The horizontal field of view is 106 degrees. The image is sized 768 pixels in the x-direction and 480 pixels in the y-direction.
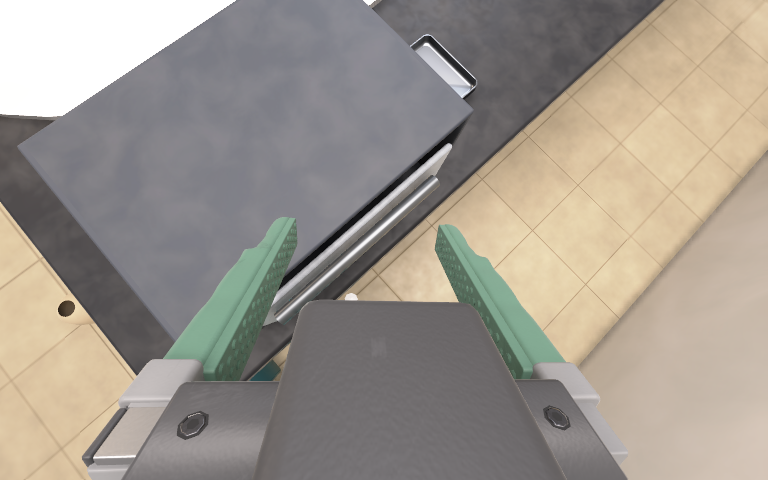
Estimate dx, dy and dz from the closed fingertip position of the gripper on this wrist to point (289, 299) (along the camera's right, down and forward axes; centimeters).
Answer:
(-9.9, 7.1, 16.2)

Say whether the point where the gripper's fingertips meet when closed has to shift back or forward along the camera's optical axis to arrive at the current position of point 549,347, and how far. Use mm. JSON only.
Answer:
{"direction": "back", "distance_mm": 82}

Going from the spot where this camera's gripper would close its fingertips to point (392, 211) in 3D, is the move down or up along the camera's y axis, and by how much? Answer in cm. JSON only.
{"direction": "up", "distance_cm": 2.8}

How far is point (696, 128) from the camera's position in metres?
1.420

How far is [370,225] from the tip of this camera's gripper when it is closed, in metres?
0.167

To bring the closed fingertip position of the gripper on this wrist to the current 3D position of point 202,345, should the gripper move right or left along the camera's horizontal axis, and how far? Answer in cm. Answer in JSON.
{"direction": "left", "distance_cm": 3.9}

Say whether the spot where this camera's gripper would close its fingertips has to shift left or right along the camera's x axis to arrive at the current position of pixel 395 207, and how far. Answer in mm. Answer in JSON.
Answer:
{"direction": "right", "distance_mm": 22}

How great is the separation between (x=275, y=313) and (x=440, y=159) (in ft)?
0.801

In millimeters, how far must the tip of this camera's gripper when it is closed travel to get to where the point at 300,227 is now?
124

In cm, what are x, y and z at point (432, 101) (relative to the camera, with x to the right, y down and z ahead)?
(5.0, -14.4, 30.0)

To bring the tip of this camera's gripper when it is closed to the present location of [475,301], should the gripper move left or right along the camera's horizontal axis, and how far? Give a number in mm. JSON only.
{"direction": "right", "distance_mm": 45}

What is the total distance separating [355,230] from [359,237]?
0.045m

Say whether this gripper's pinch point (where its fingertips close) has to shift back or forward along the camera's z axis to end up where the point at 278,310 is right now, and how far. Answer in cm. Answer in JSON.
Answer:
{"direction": "forward", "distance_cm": 13.2}

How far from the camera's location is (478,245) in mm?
1266

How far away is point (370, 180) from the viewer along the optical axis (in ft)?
0.927

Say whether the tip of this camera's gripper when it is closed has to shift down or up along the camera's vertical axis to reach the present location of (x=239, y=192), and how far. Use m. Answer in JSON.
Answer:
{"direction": "up", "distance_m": 0.042}

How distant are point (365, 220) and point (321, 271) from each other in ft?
0.284

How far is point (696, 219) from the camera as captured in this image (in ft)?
4.402

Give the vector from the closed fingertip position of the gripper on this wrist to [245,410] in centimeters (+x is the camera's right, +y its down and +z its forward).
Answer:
(-1.6, 3.5, -11.5)

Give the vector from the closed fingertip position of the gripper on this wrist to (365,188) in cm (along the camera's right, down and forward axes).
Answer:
(-0.9, -4.7, 11.3)
